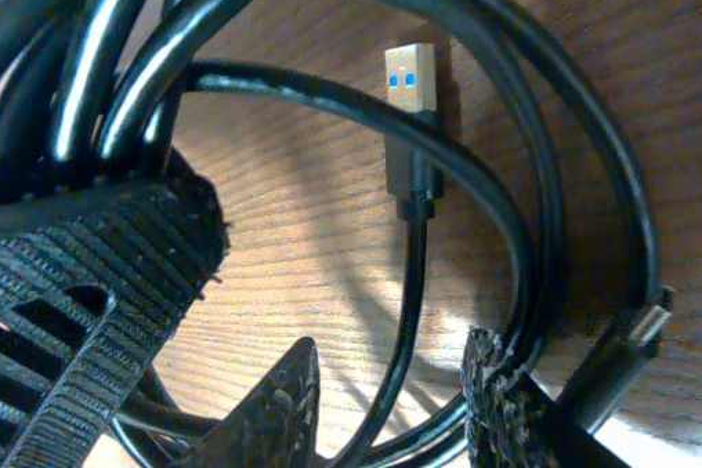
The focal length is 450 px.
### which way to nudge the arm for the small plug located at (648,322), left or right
right

